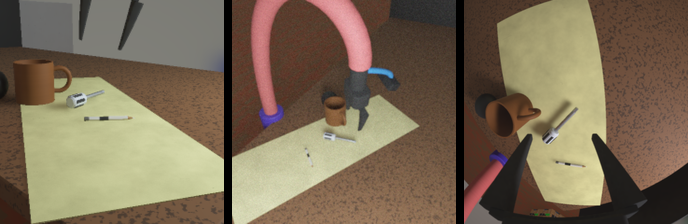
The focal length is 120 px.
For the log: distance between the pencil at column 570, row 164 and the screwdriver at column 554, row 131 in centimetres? Approx. 11.1 cm.
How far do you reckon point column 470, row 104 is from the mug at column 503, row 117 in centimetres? Approx. 19.0 cm.
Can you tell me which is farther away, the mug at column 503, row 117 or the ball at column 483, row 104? The mug.
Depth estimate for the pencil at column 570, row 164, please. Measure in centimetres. Approx. 29.6 cm.
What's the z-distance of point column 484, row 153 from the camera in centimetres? Approx. 131.4 cm.
